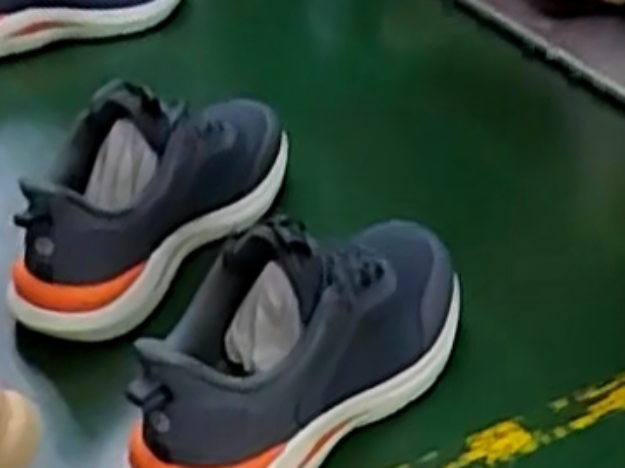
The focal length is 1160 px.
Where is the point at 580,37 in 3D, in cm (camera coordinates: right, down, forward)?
(32.1, -23.5, 138.2)

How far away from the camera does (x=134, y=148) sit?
940 mm

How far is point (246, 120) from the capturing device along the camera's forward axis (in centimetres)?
102.3

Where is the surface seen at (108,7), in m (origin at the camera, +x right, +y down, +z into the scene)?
(-0.223, -0.248, 1.312)

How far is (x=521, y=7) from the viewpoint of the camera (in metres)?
1.41

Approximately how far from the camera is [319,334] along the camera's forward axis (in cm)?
75.8

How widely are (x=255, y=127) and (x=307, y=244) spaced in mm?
277

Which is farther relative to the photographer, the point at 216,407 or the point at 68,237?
the point at 68,237

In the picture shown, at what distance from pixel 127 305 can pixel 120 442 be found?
114 mm

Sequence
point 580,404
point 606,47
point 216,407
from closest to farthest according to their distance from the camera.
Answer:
point 216,407, point 580,404, point 606,47

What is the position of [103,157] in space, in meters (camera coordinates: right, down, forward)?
(-0.165, -0.060, 0.938)

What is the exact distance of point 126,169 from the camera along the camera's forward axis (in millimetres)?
959

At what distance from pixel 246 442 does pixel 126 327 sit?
21.1 centimetres

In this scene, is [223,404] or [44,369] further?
[44,369]

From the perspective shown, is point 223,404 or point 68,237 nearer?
point 223,404

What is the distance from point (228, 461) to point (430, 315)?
8.25 inches

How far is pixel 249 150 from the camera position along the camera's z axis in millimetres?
980

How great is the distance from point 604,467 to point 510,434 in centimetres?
7.0

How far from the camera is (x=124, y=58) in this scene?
1.37 meters

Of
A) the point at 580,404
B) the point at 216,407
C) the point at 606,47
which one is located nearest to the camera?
the point at 216,407

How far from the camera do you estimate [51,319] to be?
0.87 m

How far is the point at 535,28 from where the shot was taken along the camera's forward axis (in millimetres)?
1384

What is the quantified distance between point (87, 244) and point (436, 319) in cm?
26.1
